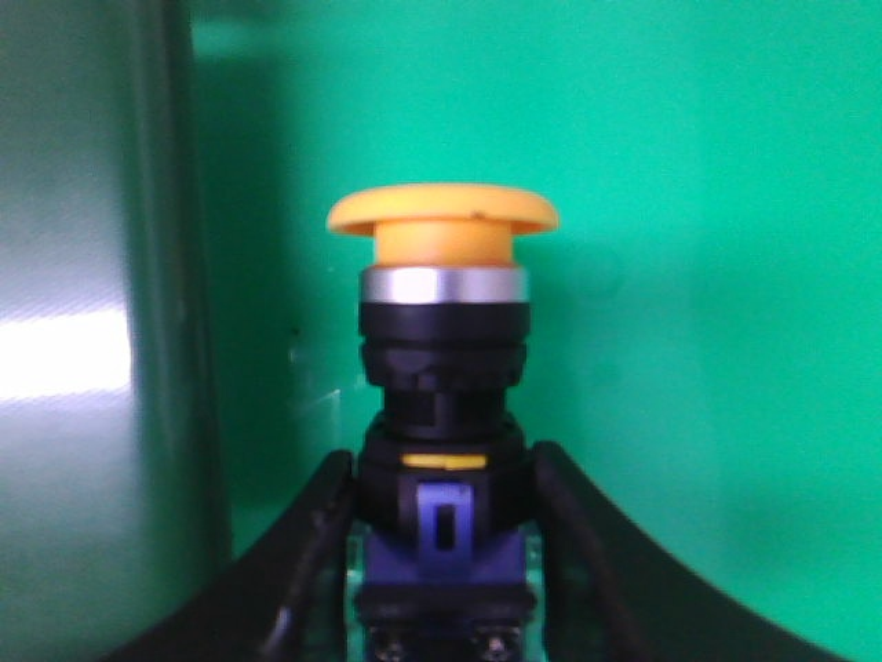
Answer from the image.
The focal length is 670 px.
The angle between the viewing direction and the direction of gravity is 8 degrees.
